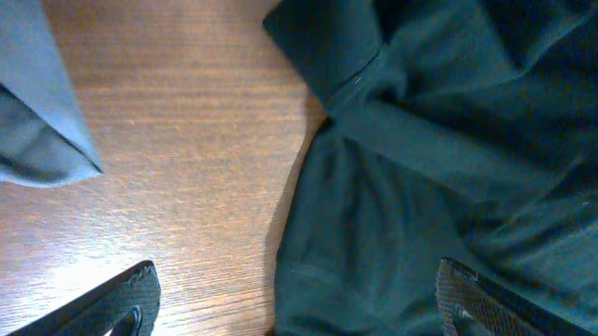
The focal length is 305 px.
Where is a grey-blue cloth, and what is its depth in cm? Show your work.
Pixel: (38, 122)
Edges: (51, 34), (51, 186)
Span in the image = 186 - 34 = 152 px
Real span ≈ 6.3 cm
Distance from the camera = focal length × real span / span in the image = 305 × 6.3 / 152 = 12.6 cm
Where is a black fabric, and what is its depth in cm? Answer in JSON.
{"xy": [430, 168], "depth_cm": 24.0}
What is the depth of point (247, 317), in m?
0.253
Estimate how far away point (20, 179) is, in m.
0.126
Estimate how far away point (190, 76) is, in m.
0.192
